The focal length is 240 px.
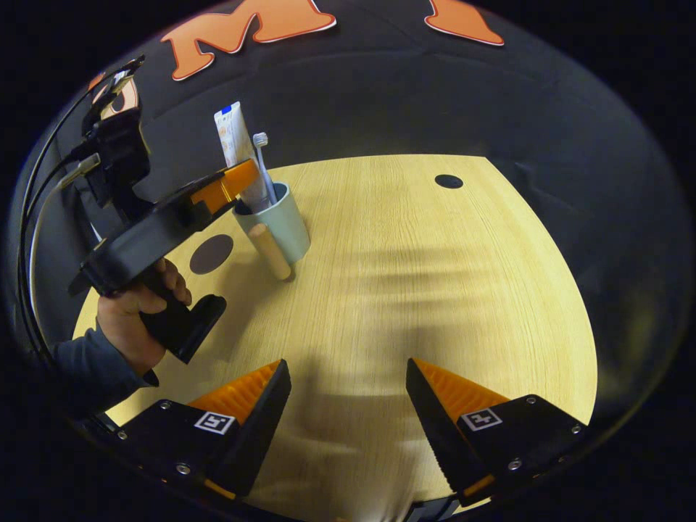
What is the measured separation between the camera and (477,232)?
0.294m

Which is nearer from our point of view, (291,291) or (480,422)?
(480,422)

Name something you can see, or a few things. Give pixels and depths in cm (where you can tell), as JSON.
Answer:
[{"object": "wooden handle", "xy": [270, 252], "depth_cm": 23.9}, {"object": "white toothbrush", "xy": [262, 159]}, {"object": "pale blue cup", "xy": [283, 224], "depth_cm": 26.2}, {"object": "toothpaste tube", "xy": [233, 148]}, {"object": "dark round coaster", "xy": [212, 254], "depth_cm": 35.5}, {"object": "light wooden desktop", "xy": [428, 291], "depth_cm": 25.2}]

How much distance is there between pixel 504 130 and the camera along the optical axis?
0.349m

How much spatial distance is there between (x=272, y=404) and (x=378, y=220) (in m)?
0.298

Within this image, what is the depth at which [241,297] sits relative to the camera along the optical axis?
287 mm

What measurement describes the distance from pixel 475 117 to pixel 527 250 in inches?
13.21

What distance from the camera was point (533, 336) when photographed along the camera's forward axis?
188 millimetres

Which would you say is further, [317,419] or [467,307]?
[467,307]

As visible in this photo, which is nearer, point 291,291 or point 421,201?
point 291,291

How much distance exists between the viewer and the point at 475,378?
0.178m

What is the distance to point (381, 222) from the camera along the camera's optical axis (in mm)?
333

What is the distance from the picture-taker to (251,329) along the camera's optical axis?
25.4 centimetres

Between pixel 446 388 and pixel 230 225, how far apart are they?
43.8 cm

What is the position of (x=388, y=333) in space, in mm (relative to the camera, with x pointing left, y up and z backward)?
(-43, -86, -228)

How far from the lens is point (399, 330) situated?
22.9 centimetres

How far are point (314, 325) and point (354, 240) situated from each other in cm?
14.2

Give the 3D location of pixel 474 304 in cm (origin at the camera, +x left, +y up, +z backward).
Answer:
(-14.3, -5.5, -23.0)
